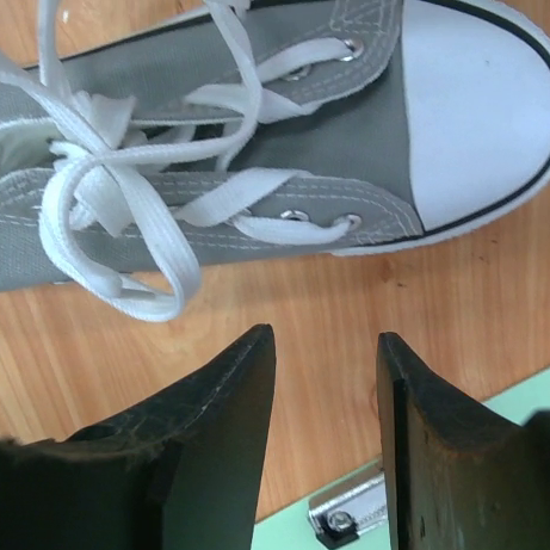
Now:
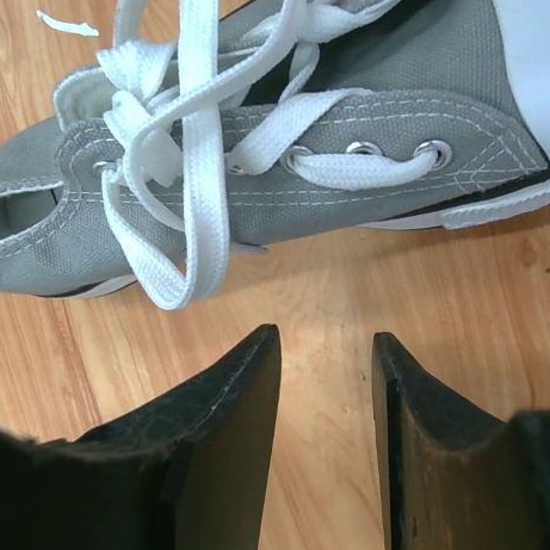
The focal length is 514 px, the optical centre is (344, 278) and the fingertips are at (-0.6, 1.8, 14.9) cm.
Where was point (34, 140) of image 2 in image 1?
out of view
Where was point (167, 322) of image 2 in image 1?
[38, 310]
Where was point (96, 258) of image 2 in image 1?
[4, 277]
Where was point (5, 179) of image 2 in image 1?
out of view
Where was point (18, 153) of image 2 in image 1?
out of view
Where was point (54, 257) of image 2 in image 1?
out of view
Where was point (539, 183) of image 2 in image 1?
[413, 240]
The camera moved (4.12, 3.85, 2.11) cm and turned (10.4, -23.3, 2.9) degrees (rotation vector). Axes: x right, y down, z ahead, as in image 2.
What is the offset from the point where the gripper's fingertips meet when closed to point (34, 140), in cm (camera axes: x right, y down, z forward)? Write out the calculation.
Match in image 1: out of view, so can't triangulate
Depth by eye ~ 17.3 cm
Right of the camera ~ -10.6 cm
Down from the camera ~ -4.7 cm
Offset = (right, down, depth) - fingertips = (-10.6, -4.7, 17.3) - (-0.6, 1.8, 14.9) = (-10.0, -6.5, 2.4) cm
Would the fingertips close on that exact spot? no
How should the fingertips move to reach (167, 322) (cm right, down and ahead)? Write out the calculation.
Match in image 1: (38, 310)
Lens distortion: small
Corrected for the turn = (38, 310) rotated by (-10.4, 23.3, -2.9) degrees = (276, 405)
Parallax in x = 276 - 167 = 109 px
Pixels from centre = 276 - 344 = -68 px
Depth = (focal length * move right - pixels from centre * move ahead) / parallax = (514 * 4.12 - (-68) * 2.11) / 109 = (2117.68 - (-143.48)) / 109 = 2261.16 / 109 = 20.7 cm
Right of the camera = (x - centre x) * depth / focal length = (167 - 344) * 20.7 / 514 = -7.1 cm
Down from the camera = (y - centre y) * depth / focal length = (322 - 278) * 20.7 / 514 = 1.8 cm
Offset = (right, down, depth) - fingertips = (-7.1, 1.8, 20.7) - (-0.6, 1.8, 14.9) = (-6.5, 0.0, 5.8) cm
Would the fingertips close on that exact spot? no
